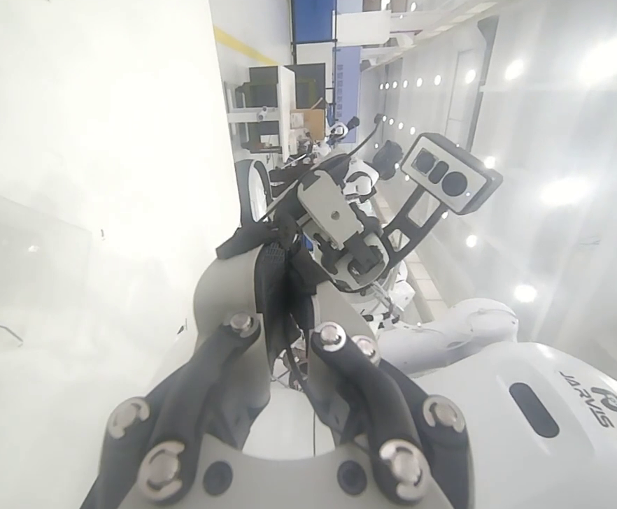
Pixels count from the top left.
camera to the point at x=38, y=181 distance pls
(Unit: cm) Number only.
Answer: 24.7
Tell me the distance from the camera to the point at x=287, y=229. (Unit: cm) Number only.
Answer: 13.3
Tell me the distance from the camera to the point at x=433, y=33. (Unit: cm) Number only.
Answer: 607.7
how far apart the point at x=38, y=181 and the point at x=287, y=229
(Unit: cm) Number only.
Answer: 24.8
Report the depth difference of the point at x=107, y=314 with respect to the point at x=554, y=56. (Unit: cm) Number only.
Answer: -374.7
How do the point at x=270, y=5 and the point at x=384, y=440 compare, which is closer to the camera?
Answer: point at x=384, y=440
